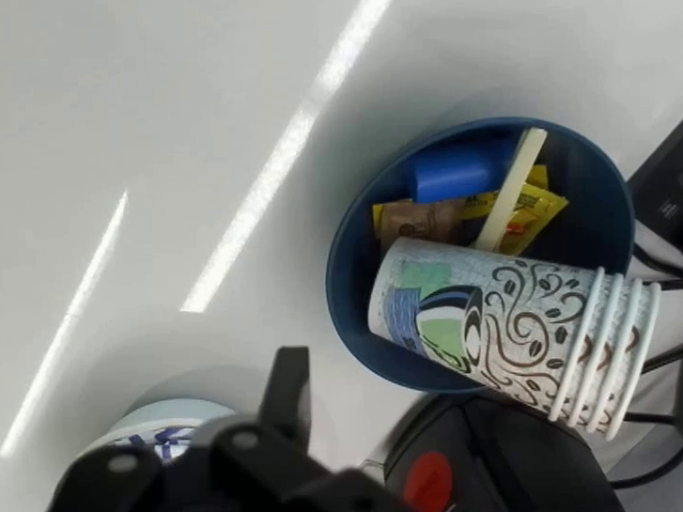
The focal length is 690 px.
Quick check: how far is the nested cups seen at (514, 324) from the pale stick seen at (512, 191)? 2.9 inches
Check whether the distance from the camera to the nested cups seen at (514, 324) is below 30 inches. yep
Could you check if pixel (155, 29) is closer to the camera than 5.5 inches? nope
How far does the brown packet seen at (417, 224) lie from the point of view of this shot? 16.2 inches
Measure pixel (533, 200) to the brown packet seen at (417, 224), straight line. 2.8 inches
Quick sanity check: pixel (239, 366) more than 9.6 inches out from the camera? yep
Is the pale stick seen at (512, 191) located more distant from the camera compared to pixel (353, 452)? nope
